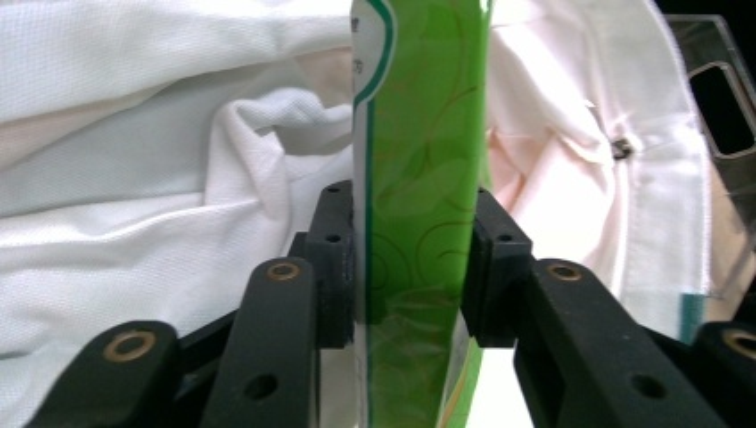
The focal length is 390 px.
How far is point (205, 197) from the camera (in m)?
0.14
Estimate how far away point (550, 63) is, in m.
0.18
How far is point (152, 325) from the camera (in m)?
0.06
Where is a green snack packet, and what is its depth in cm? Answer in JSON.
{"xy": [421, 38], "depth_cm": 6.3}
